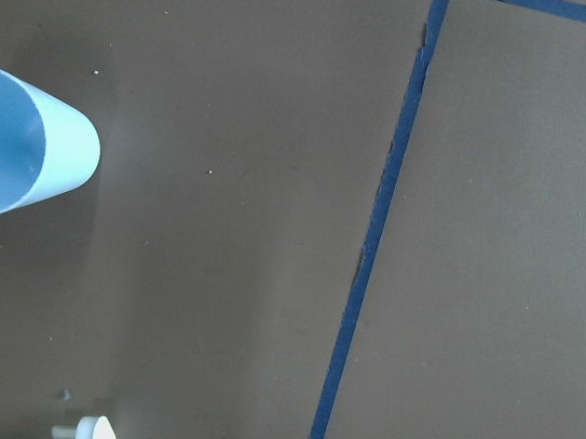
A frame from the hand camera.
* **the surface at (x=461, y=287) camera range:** 328mm.
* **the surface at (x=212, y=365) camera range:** 344mm.
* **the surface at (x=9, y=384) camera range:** 356mm.
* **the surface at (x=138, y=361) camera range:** 348mm.
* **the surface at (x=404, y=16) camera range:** 313mm.
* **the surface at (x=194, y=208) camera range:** 335mm.
